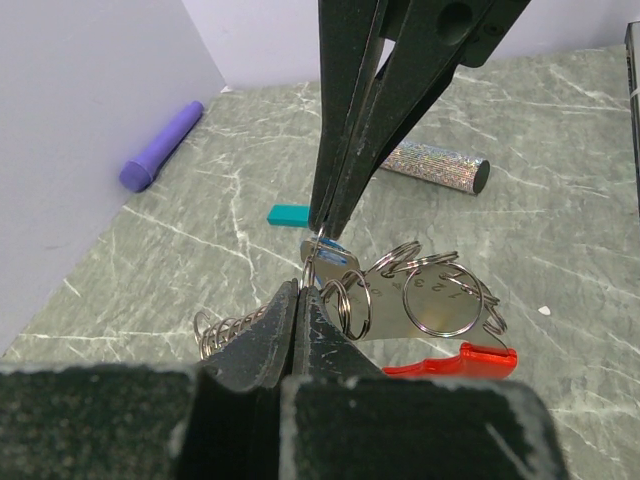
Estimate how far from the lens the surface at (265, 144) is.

approximately 69.6 centimetres

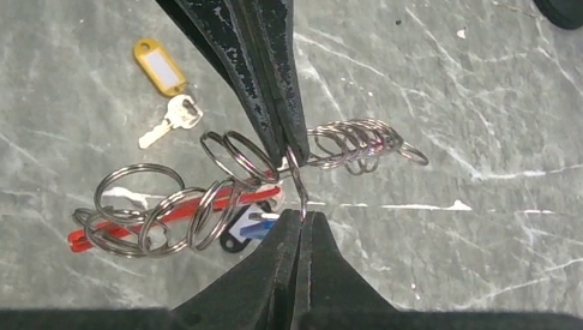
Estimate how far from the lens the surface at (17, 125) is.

approximately 35.6 centimetres

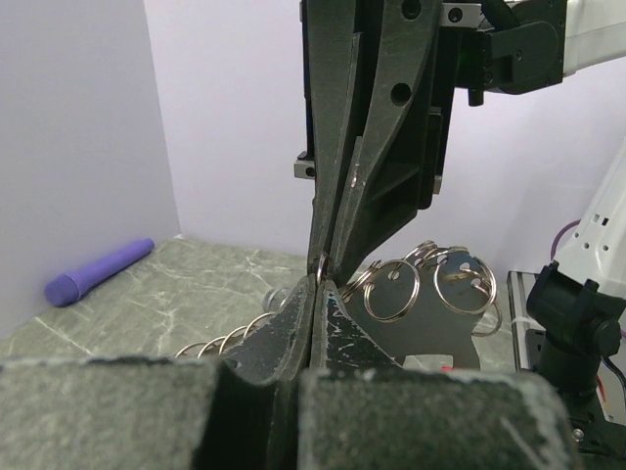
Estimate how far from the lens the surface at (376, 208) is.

approximately 18.4 centimetres

